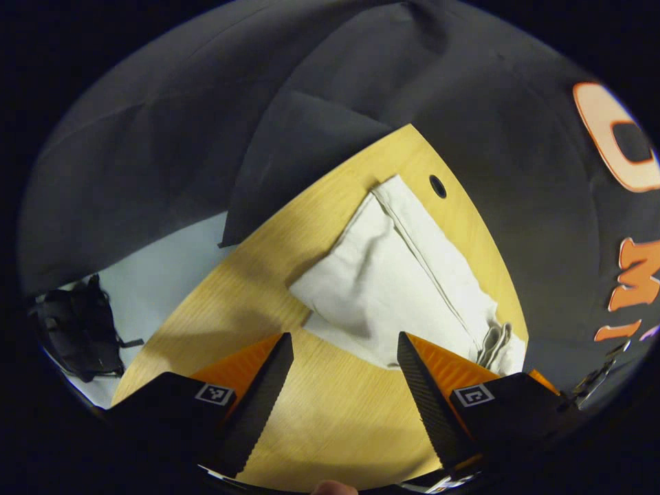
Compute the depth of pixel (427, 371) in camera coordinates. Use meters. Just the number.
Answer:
0.087
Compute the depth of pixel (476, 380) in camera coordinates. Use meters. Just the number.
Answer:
0.068
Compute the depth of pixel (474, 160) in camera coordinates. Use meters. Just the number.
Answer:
0.362
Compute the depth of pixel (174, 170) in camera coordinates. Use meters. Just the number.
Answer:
0.327
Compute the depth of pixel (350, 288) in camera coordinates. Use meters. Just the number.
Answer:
0.191
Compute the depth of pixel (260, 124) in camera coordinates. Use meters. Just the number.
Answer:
0.334
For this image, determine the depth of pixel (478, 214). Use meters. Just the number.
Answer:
0.455
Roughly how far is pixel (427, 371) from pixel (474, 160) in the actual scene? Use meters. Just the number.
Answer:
0.474
